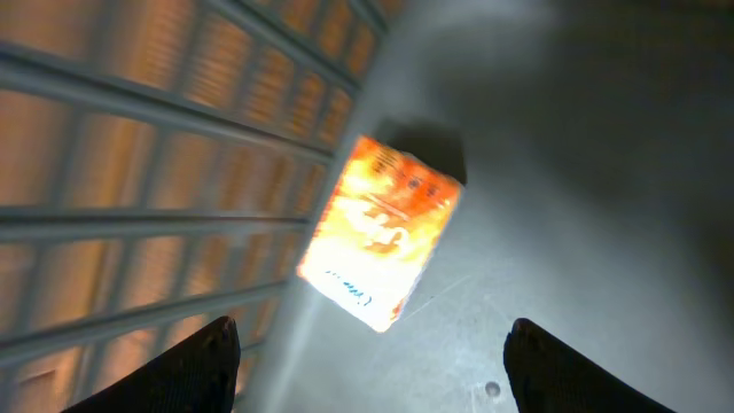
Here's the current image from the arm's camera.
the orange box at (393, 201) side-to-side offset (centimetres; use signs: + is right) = 1.1
